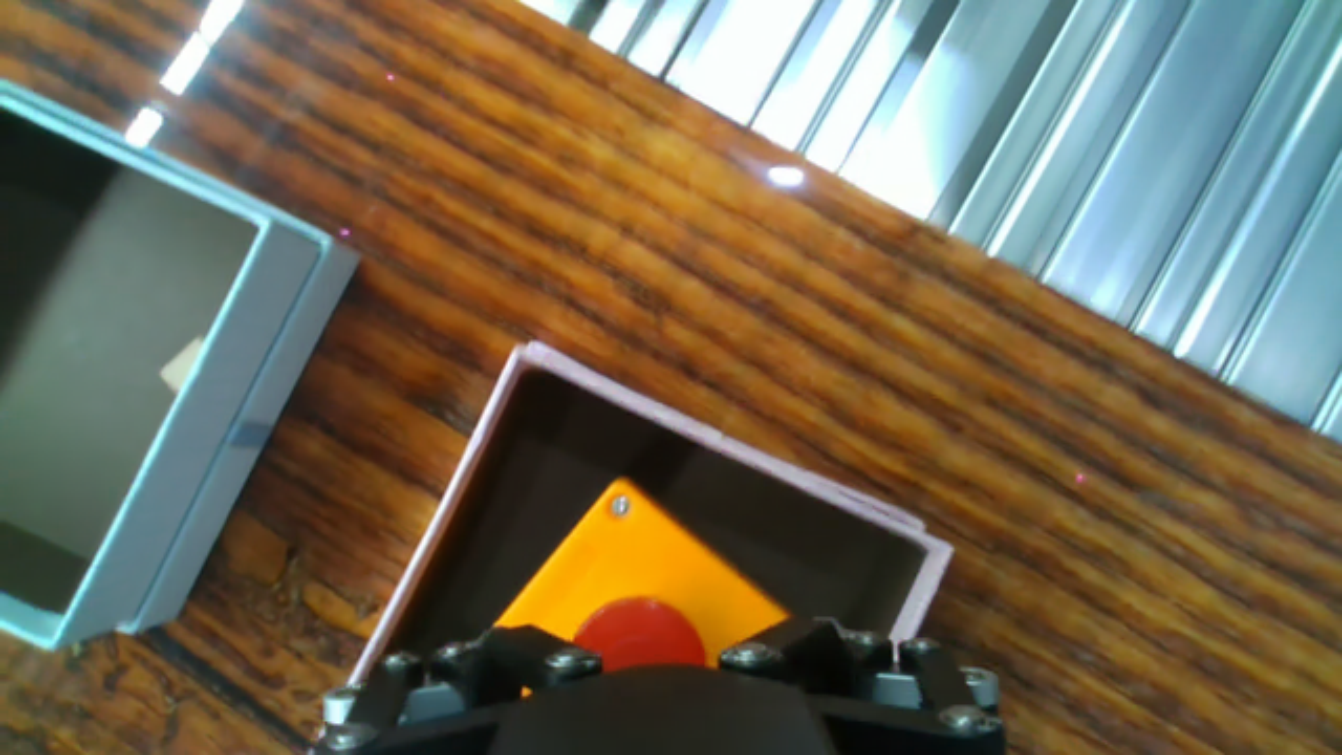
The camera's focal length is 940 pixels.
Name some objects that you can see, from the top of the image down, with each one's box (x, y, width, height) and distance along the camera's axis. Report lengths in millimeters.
1. light blue box: [0, 82, 356, 566]; 316 mm
2. pink open box: [352, 342, 600, 340]; 359 mm
3. orange box with red button: [497, 478, 289, 191]; 289 mm

